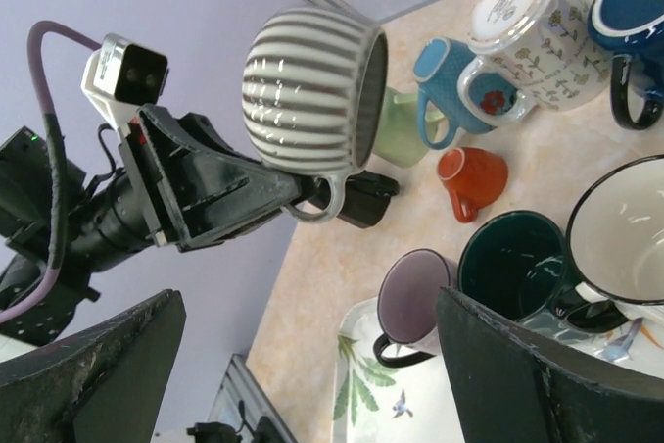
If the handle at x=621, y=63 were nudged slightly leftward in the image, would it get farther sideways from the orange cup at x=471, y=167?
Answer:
No.
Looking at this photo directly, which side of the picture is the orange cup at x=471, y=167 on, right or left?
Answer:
Right.
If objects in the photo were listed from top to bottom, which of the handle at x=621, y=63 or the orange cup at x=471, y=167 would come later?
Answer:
The orange cup.
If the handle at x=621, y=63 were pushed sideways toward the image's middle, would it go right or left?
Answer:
Left.
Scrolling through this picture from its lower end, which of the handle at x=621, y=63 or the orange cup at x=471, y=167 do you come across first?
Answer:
The orange cup.
